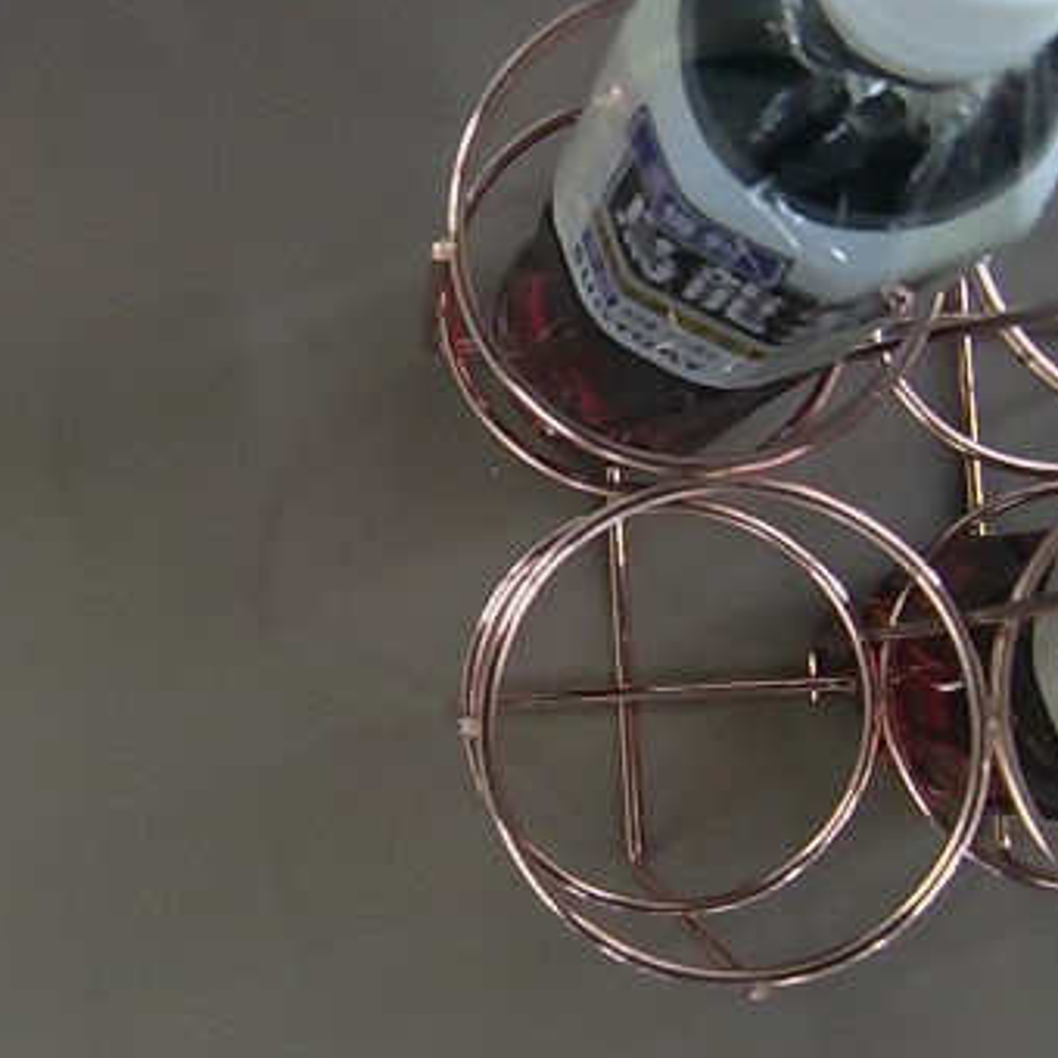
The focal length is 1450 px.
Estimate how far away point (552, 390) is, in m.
0.310
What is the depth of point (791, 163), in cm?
18.3
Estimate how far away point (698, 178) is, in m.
0.190
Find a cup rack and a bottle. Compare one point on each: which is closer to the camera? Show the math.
Cup rack: at (903, 838), depth ≈ 35.7 cm
Bottle: at (847, 82), depth ≈ 17.4 cm
Compare the depths: 17.4 < 35.7
Closer: bottle
